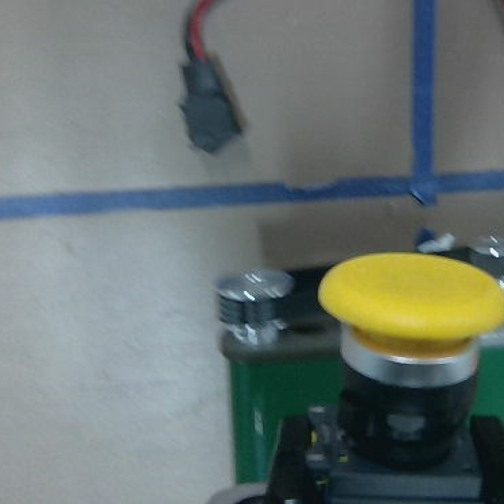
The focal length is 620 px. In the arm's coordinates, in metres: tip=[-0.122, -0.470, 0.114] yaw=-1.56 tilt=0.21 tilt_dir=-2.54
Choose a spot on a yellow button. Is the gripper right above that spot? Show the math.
Yellow button: pixel (410, 301)
Spot straight below the gripper: (335, 276)
Offset right in the picture ≈ 0.000 m
Offset up in the picture ≈ 0.052 m, after correcting for the viewing angle (in raw pixels, the point is below the landing spot)
Picture right, in the arm's axes = (cos(yaw), sin(yaw)) = (cos(-1.56), sin(-1.56)) = (0.011, -1.000)
Picture up, in the arm's axes = (-sin(yaw), cos(yaw)) = (1.000, 0.011)
Move = offset right × picture right + offset up × picture up = 0.000 × (0.011, -1.000) + 0.052 × (1.000, 0.011) = (0.052, 0.001) m
Target = tip + move = (-0.122, -0.470) + (0.052, 0.001) = (-0.070, -0.469) m
Length of the move = √(0.052² + 0.001²) = 0.052 m
Lined up (within 0.02 m)? 0.052 ≥ 0.02, so no
